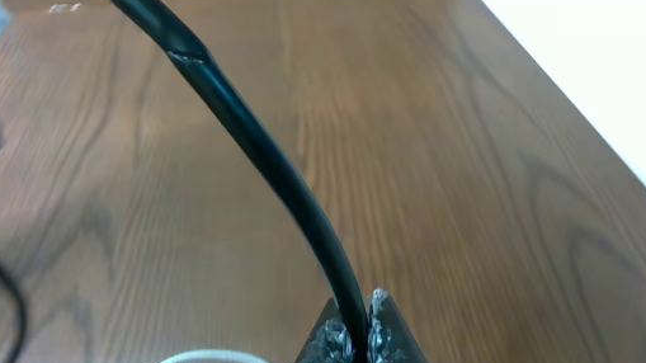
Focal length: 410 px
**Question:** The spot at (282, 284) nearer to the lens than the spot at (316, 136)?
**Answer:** yes

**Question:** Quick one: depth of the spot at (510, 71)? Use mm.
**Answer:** ~554 mm

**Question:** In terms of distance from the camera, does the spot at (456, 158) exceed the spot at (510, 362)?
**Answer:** yes

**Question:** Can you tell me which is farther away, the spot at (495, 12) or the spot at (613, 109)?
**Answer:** the spot at (495, 12)

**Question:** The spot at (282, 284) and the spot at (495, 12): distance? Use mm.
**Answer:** ~569 mm

